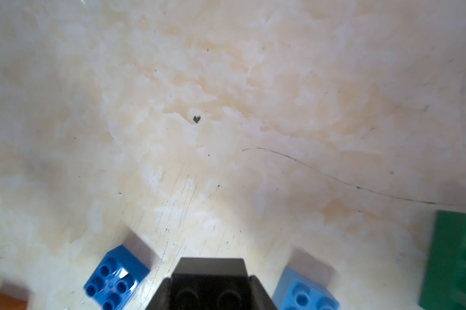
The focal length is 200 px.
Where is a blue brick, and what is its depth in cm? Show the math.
Position in the image: (120, 272)
Edges: (97, 267), (132, 293)
Span in the image = sqrt((132 - 97)^2 + (293 - 267)^2) = 44 px
Actual span ≈ 3.0 cm
Depth = focal length * actual span / span in the image = 200 * 3.0 / 44 = 13.6 cm
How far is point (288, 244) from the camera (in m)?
0.150
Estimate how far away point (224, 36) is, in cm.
16.5
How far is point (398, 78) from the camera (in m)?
0.148
